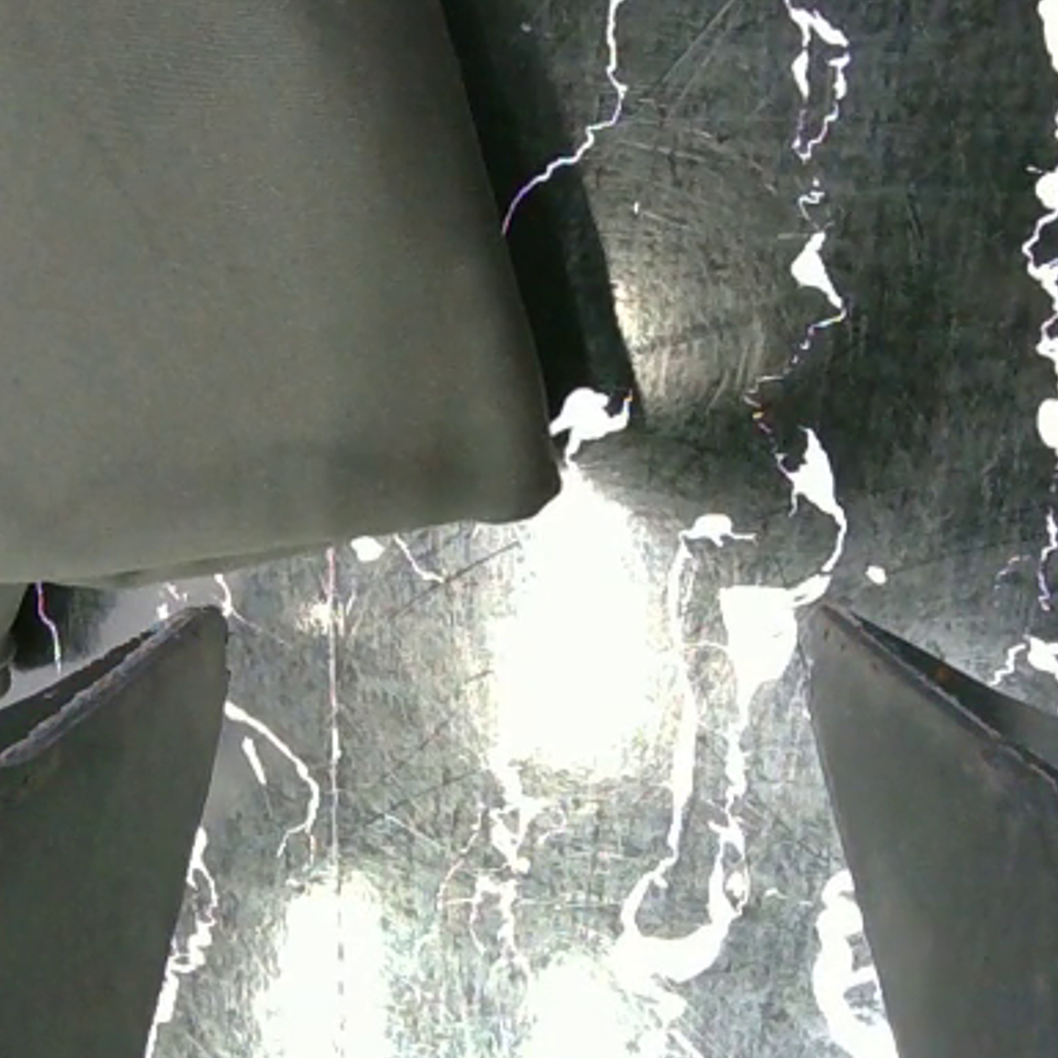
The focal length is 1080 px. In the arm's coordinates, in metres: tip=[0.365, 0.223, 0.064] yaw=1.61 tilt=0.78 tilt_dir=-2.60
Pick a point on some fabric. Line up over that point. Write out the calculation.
Fabric: pixel (67, 251)
Going straight down, the gripper lands at: (635, 548)
Gap right in the image ≈ -0.086 m
Gap up in the image ≈ 0.053 m
Image right, in the arm's axes = (cos(yaw), sin(yaw)) = (cos(1.61), sin(1.61)) = (-0.039, 0.999)
Image up, in the arm's axes = (-sin(yaw), cos(yaw)) = (-0.999, -0.039)
Move = gap right * image right + gap up * image up = -0.086 * (-0.039, 0.999) + 0.053 * (-0.999, -0.039) = (-0.050, -0.088) m
New position = tip + move = (0.365, 0.223) + (-0.050, -0.088) = (0.315, 0.135) m
Length of the move = sqrt((-0.050)^2 + (-0.088)^2) = 0.101 m
Lined up before the move (within 0.02 m)? 0.101 >= 0.02, so no
